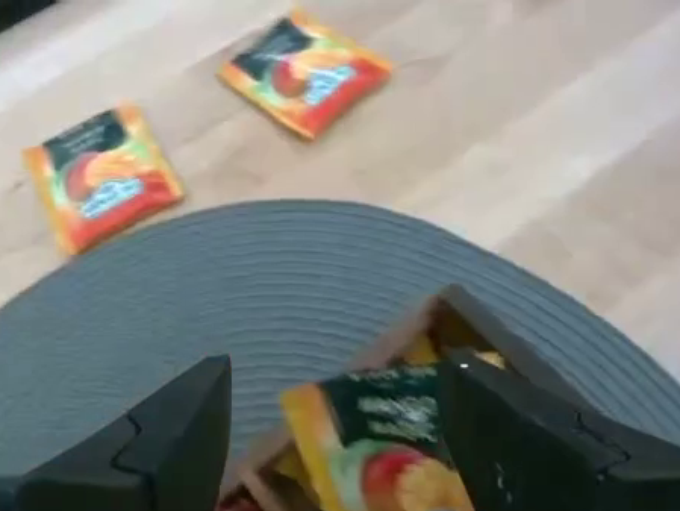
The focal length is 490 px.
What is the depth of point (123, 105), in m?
0.276
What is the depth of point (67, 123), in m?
0.276
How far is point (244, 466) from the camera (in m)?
0.149
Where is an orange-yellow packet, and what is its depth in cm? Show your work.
Position in the image: (106, 182)
Edge pixels: (45, 204), (158, 148)
Apparent span = sqrt((158 - 45)^2 + (204 - 148)^2) = 126 px
Actual span: about 6.5 cm
Depth = focal length * actual span / apparent span = 490 * 6.5 / 126 = 25.3 cm
